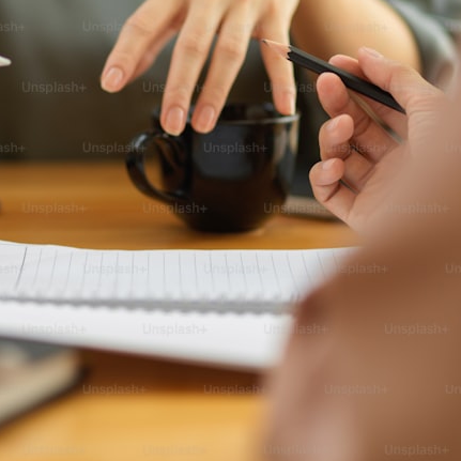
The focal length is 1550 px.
For my lab report, what is the width of the black coffee mug? Answer in centimeters.
Roughly 8.2 cm
How far from the camera would you say the black coffee mug is? Answer in centimeters.
Roughly 103.7 cm
Range to the lined notepad? Answer in centimeters.
Roughly 82.1 cm
